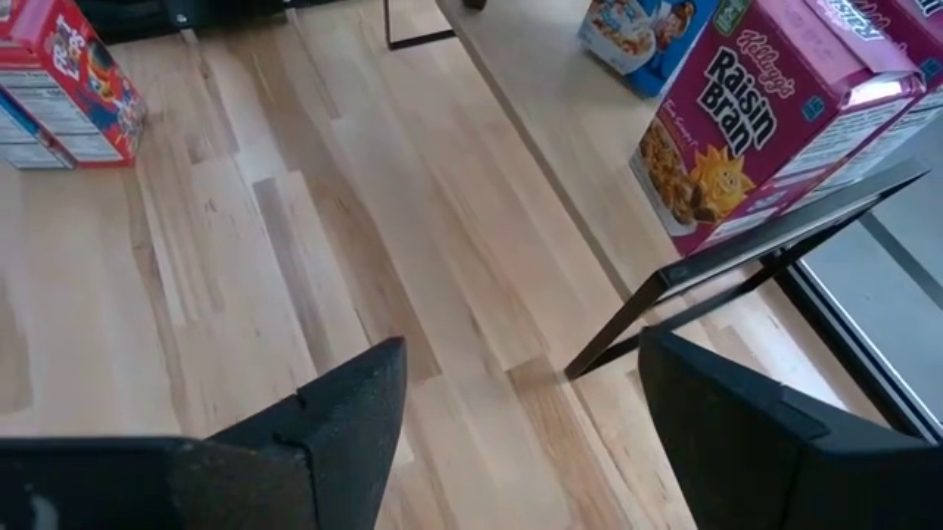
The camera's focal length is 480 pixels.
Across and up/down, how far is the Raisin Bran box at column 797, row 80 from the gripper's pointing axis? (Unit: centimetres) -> Right by 10.7 centimetres / up by 5.8 centimetres.
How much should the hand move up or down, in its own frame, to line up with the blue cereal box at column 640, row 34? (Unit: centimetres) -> Up by 8.6 centimetres.
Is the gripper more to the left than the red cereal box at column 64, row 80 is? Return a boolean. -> False
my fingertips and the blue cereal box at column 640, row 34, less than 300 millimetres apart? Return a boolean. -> True
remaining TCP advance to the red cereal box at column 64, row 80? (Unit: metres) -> 0.277 metres.
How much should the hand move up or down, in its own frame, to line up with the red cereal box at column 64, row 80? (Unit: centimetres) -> Up by 6.1 centimetres.
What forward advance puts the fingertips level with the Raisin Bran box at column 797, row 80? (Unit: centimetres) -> 9.3 centimetres.
